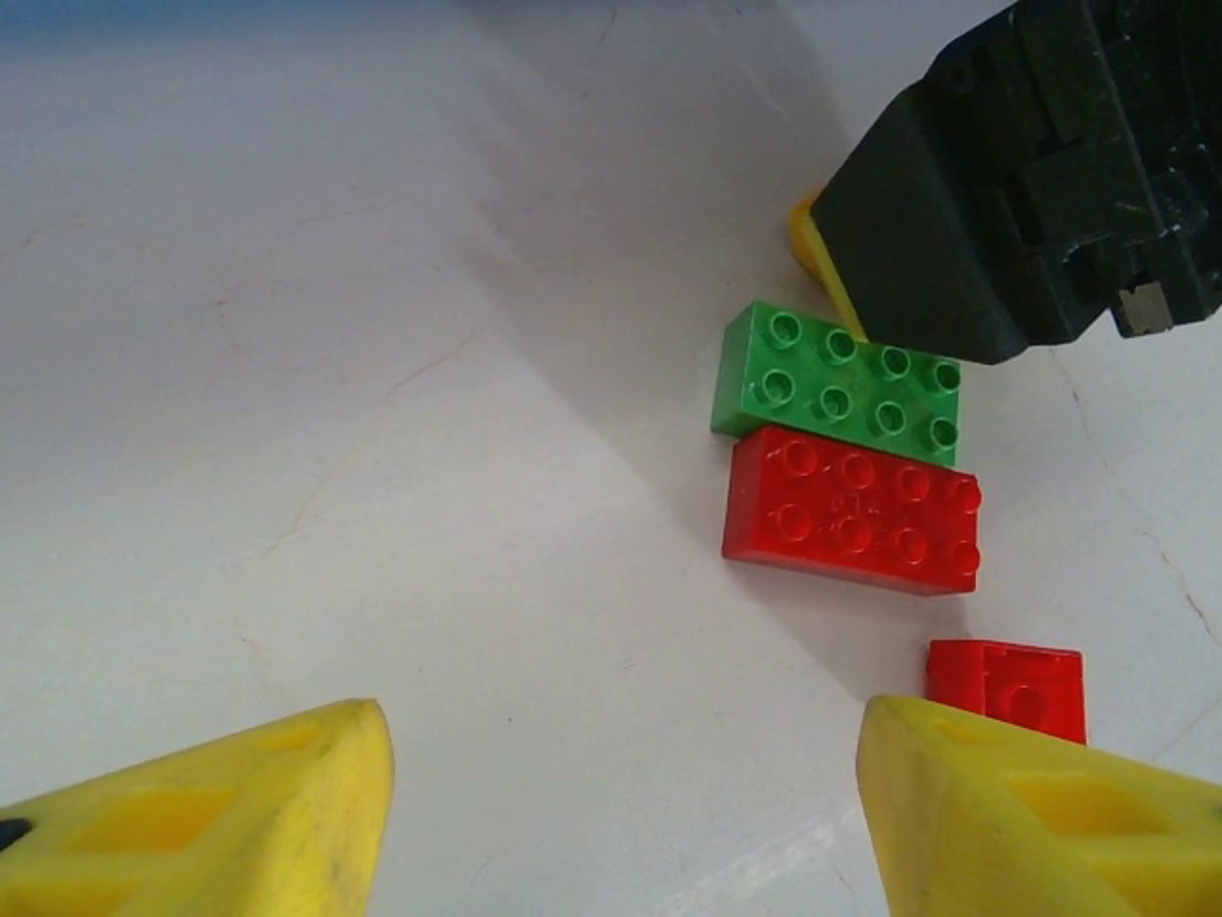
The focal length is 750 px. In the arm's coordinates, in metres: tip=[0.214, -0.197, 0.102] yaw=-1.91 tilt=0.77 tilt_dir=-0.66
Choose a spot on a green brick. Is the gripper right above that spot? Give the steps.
Green brick: pixel (795, 371)
Where the gripper would land: (516, 704)
Error right in the picture: about 0.066 m
Error up in the picture: about 0.081 m
Picture right, in the arm's axes = (cos(yaw), sin(yaw)) = (cos(-1.91), sin(-1.91)) = (-0.333, -0.943)
Picture up, in the arm's axes = (-sin(yaw), cos(yaw)) = (0.943, -0.333)
Move = error right * picture right + error up * picture up = 0.066 * (-0.333, -0.943) + 0.081 * (0.943, -0.333) = (0.054, -0.089) m
Target = tip + move = (0.214, -0.197) + (0.054, -0.089) = (0.268, -0.286) m
Length of the move = sqrt(0.054^2 + (-0.089)^2) = 0.104 m
Lined up (within 0.02 m)? 0.104 >= 0.02, so no
